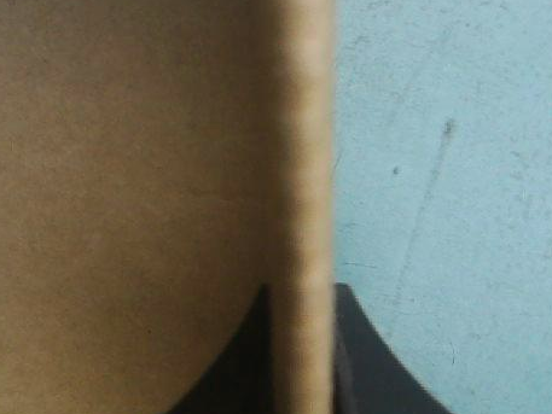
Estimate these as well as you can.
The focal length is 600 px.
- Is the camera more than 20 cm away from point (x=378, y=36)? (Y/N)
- Y
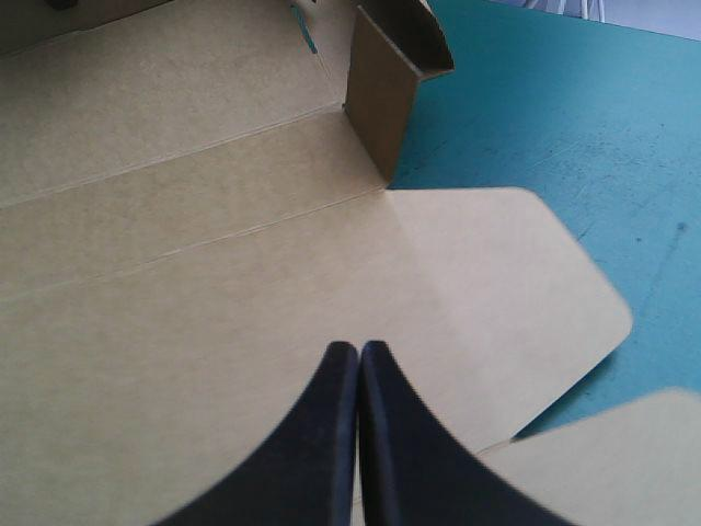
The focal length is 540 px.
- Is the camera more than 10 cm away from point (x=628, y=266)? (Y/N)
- Y
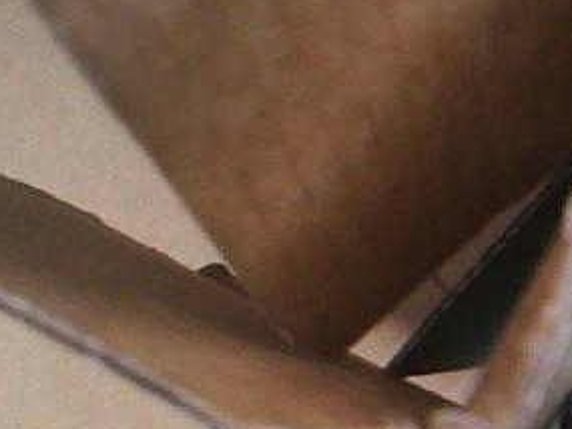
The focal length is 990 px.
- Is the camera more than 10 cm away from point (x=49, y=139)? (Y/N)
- Y
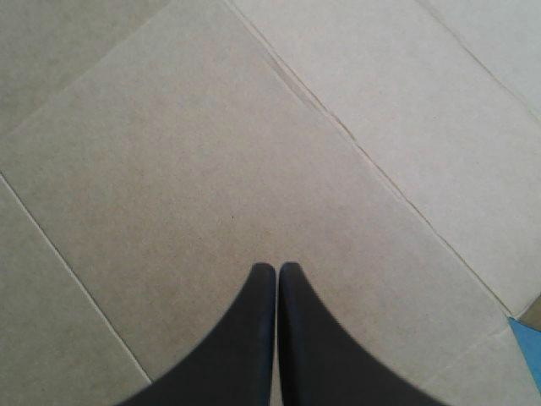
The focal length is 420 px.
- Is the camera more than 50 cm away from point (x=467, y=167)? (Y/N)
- N
